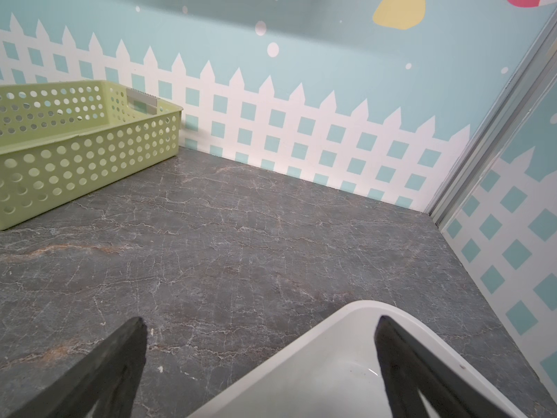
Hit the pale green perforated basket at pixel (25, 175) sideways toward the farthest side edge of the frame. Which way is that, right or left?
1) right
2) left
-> 1)
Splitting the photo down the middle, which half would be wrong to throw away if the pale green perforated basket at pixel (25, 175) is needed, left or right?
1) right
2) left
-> 2)
